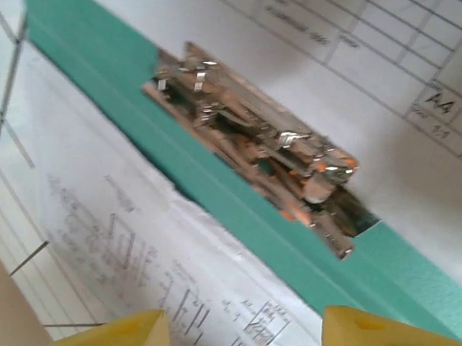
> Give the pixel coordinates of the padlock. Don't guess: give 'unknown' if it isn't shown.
unknown
